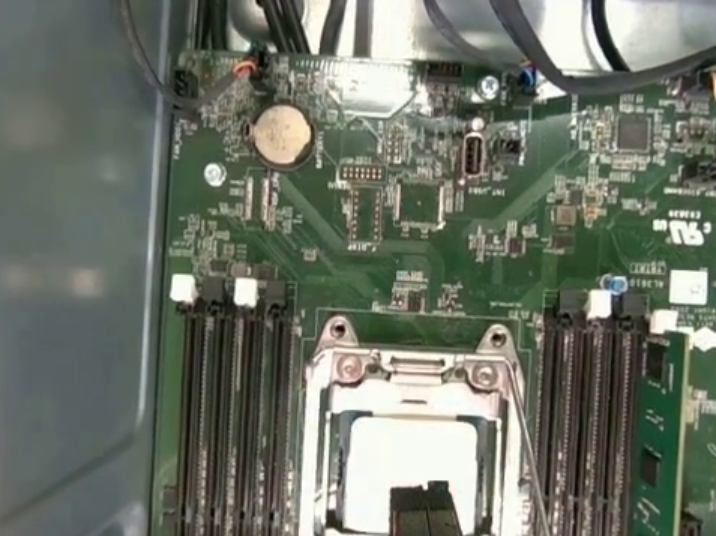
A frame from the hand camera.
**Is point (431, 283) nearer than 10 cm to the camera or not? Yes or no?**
no

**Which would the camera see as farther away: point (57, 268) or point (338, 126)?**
point (338, 126)

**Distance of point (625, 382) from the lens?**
19.9 cm

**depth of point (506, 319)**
20.6 cm

